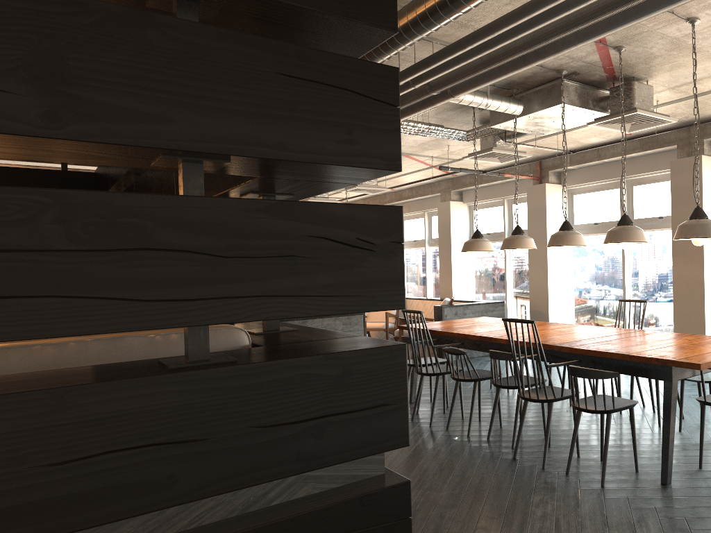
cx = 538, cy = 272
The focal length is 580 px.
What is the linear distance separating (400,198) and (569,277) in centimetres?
511

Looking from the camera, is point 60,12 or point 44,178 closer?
point 60,12

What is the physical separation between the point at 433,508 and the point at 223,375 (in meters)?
2.36

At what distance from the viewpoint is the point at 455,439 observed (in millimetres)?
4698

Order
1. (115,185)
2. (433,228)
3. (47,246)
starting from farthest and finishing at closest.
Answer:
1. (433,228)
2. (115,185)
3. (47,246)

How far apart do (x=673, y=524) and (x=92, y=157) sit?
116 inches

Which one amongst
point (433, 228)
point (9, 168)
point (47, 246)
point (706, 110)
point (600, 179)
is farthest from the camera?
point (433, 228)

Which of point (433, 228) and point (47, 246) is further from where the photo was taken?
point (433, 228)

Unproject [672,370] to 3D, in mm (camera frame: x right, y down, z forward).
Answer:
(848, 624, 3652)

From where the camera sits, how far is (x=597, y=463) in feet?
13.3

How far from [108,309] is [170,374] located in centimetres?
18

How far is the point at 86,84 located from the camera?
1.15 metres

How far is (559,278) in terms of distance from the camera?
30.4ft

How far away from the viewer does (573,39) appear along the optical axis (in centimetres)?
340

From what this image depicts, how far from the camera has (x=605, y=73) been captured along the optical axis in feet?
17.0

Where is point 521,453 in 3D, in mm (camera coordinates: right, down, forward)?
(-122, 1352, 4307)

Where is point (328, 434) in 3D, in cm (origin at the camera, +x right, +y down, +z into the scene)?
(-54, 41, 147)

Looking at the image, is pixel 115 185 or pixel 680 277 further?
pixel 680 277

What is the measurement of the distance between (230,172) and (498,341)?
3.50 metres

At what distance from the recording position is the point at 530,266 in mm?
9374

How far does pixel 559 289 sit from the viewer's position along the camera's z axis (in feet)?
30.3

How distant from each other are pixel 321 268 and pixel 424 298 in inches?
367

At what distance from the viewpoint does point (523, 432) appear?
4838 millimetres
